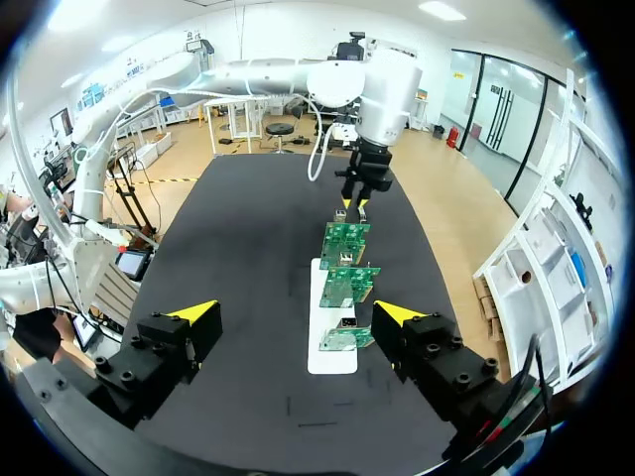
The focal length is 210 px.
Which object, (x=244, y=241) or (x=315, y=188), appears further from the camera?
(x=315, y=188)

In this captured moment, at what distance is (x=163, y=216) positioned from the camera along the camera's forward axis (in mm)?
1584

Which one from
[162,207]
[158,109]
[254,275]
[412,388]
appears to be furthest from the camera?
[158,109]

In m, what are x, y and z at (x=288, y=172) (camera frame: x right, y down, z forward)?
(-0.052, -0.193, 0.663)

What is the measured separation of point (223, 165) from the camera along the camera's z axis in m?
0.694

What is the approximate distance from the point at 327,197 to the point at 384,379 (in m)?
0.466

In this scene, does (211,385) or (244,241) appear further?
(244,241)

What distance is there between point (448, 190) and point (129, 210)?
3.265 meters

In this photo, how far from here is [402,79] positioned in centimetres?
21.7

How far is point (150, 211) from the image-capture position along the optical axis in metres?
1.632

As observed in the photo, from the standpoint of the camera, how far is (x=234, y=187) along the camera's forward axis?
0.595m

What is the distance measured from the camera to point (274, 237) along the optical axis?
0.468 meters

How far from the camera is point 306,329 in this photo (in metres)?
0.327

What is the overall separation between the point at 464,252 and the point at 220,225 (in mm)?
1846

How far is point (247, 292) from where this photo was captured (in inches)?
14.60

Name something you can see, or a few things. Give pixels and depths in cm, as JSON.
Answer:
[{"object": "circuit boards", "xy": [347, 283], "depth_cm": 27.5}, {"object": "white stand", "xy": [332, 370], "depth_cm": 27.6}, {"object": "table", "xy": [249, 228], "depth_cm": 48.3}]

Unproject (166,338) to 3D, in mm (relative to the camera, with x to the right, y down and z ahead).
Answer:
(-53, 41, 60)

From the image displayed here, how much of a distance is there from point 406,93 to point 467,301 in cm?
151.0
